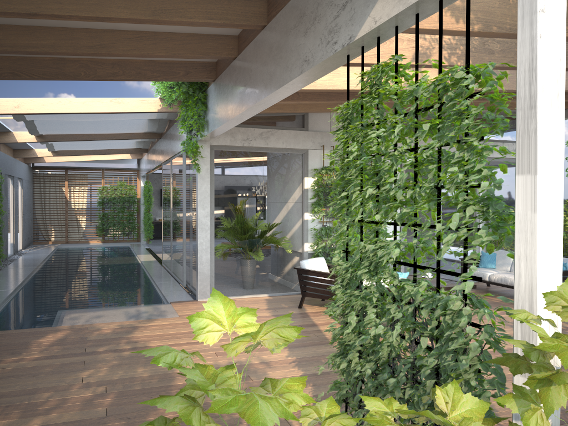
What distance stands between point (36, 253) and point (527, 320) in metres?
17.2

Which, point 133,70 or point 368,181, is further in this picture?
point 133,70

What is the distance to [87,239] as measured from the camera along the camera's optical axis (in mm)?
22193

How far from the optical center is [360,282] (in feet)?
10.8

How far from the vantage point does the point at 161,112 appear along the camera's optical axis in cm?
942

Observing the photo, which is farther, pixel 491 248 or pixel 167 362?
pixel 491 248

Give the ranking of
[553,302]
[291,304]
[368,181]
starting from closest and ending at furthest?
[553,302] < [368,181] < [291,304]

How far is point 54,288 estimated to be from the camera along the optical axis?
10.1 m

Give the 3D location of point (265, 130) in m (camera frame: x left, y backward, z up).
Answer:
(0.33, -8.68, 1.46)

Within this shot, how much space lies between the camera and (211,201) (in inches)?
330

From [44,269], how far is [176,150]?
531 centimetres

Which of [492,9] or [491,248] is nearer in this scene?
[491,248]

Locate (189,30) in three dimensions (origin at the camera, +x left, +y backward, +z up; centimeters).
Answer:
(107, -560, 208)

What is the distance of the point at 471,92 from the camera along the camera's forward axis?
7.32 feet

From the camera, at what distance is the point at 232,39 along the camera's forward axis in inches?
231

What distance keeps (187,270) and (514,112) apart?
774 cm

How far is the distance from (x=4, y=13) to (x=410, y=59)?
4.01 m

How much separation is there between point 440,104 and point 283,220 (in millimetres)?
6474

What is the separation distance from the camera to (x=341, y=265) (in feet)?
11.4

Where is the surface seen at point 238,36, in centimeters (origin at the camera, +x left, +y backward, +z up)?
(54, -585, 209)

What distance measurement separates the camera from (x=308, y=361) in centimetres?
517

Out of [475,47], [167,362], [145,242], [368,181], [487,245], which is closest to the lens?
[167,362]

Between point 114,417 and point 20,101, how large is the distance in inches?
263
